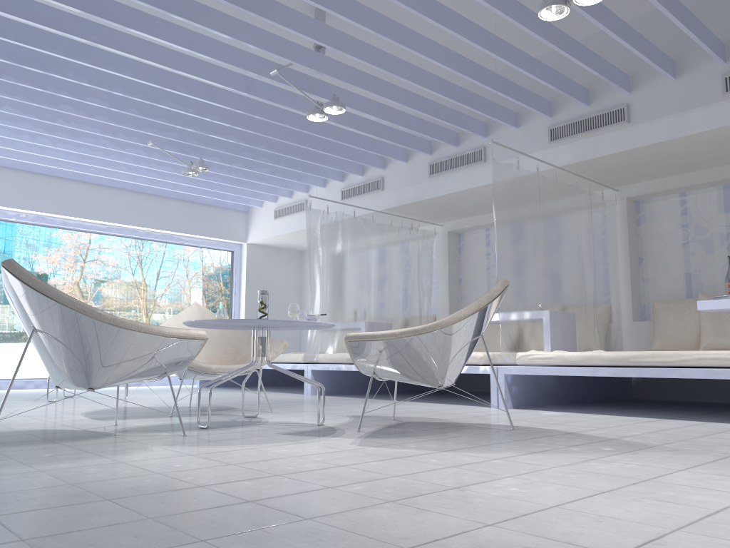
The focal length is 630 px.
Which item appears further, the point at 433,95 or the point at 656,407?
the point at 433,95

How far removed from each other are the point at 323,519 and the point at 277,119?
4.80m

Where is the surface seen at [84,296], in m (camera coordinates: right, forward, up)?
(-4.09, 9.21, -0.33)

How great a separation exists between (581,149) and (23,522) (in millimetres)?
4986

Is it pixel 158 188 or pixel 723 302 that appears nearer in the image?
pixel 723 302

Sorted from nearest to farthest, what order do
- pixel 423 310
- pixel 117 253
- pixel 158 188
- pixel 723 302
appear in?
1. pixel 723 302
2. pixel 423 310
3. pixel 158 188
4. pixel 117 253

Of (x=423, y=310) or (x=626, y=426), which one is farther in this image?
(x=423, y=310)

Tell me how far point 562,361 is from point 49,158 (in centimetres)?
587

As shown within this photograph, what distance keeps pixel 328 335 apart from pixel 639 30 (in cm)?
385

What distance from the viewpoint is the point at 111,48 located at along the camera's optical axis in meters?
4.35

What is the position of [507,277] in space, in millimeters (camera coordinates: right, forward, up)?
(1063, 4726, -29)

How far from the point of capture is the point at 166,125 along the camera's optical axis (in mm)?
6095

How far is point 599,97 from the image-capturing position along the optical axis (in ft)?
17.2

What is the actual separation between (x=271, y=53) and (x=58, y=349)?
2.63 meters

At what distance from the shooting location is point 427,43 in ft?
14.7

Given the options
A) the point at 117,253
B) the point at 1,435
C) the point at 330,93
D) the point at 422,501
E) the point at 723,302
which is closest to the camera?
the point at 422,501

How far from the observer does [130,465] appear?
6.68 ft

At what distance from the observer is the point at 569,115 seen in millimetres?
5438

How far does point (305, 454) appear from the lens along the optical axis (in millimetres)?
2297

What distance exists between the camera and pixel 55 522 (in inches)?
52.1

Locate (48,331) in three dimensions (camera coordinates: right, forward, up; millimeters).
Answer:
(-1326, 2652, -241)

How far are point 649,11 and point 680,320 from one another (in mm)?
2548

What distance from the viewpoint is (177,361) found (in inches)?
112
